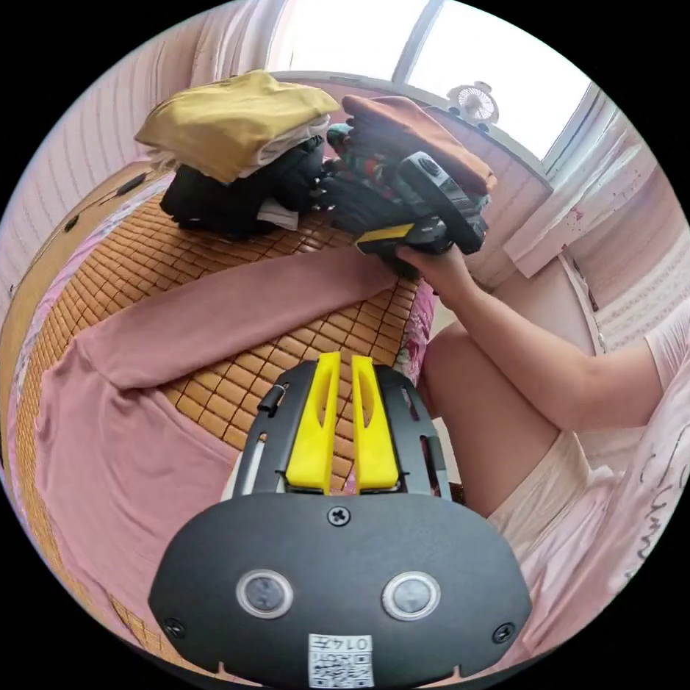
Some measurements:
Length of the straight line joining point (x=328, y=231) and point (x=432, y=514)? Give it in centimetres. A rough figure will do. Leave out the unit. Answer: 50
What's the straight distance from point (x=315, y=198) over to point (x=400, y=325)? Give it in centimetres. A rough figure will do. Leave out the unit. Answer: 37
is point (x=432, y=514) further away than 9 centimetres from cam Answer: Nope.
